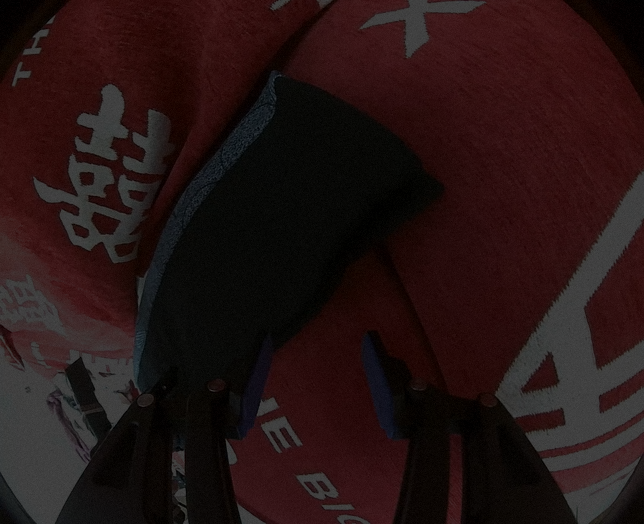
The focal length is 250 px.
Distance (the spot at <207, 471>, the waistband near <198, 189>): 18.0 cm
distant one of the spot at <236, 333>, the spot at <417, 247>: the spot at <236, 333>
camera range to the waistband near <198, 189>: 16.7 cm
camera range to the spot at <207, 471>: 4.2 cm
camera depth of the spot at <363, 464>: 11.0 cm
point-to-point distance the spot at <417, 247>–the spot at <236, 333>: 12.5 cm
